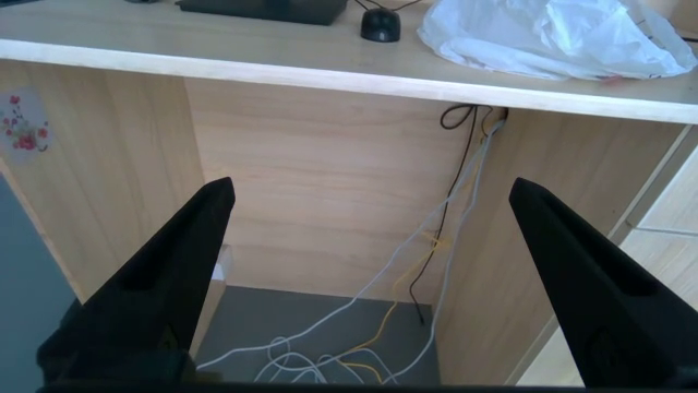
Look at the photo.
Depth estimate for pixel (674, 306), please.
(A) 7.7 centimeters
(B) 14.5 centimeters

A

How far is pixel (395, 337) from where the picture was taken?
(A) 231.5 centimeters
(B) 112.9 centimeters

B

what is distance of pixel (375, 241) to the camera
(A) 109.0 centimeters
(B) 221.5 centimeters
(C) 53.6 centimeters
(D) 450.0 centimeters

A

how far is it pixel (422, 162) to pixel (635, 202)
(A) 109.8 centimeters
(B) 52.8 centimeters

B

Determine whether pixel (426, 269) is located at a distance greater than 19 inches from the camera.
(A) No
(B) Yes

B

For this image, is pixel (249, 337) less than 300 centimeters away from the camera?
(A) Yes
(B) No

A

